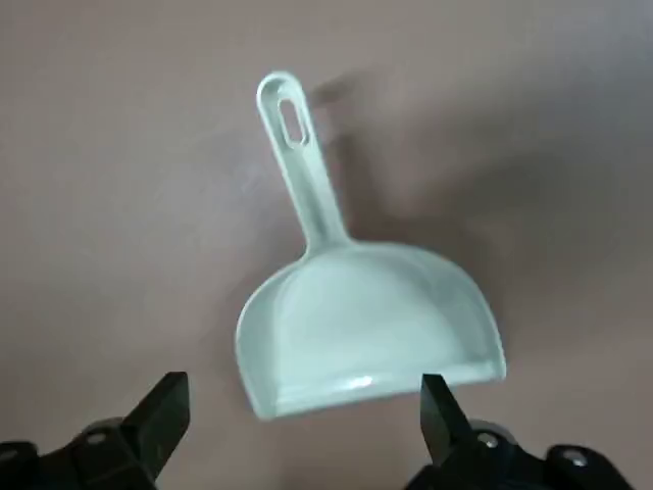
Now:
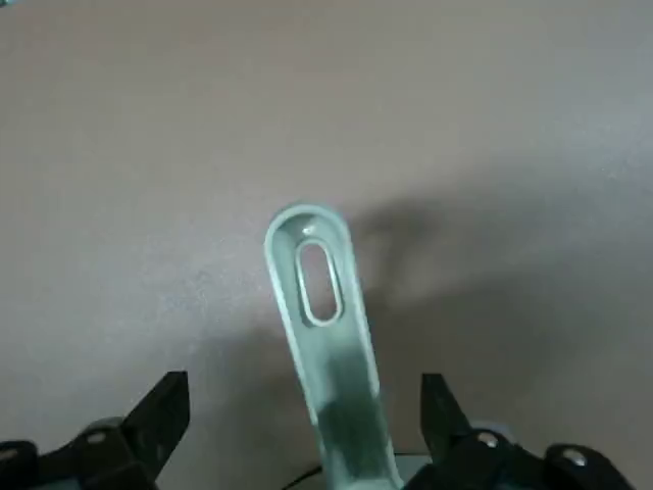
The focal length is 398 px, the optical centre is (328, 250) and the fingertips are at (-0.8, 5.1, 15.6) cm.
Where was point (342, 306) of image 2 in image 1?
[306, 136]
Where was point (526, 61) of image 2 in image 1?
out of view
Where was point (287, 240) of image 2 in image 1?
[270, 93]
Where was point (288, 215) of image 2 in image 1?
[267, 81]
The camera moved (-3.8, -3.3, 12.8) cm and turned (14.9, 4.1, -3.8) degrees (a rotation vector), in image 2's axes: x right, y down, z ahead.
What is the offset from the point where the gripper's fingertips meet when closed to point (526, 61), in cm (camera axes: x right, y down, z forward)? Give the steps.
Match in image 1: out of view, so can't triangulate
Estimated depth ≈ 23.0 cm
Right of the camera ≈ 11.6 cm
Down from the camera ≈ -11.1 cm
Offset = (right, down, depth) - fingertips = (11.6, -11.1, 23.0) - (-0.8, 5.1, 15.6) = (12.4, -16.2, 7.4) cm
Is that point where the fingertips would close? no
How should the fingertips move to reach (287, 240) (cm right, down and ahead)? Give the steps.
Match in image 1: (270, 93)
Lens distortion: small
Corrected for the turn = (270, 93) rotated by (-14.9, -4.1, 3.8) degrees = (252, 198)
Shift in y = 198 - 240 = -42 px
Pixels from centre = 198 - 250 = -52 px
Depth = (focal length × move down - pixels from centre × move ahead) / shift = (398 × (-3.3) - (-52) × 12.8) / (-42) = (-1313.4 - (-665.6)) / (-42) = -647.8 / (-42) = 15.4 cm
Right of the camera = (x - centre x) × depth / focal length = (287 - 328) × 15.4 / 398 = -1.6 cm
Down from the camera = (y - centre y) × depth / focal length = (240 - 250) × 15.4 / 398 = -0.4 cm
Offset = (right, down, depth) - fingertips = (-1.6, -0.4, 15.4) - (-0.8, 5.1, 15.6) = (-0.8, -5.5, -0.2) cm
Is that point where the fingertips would close? no
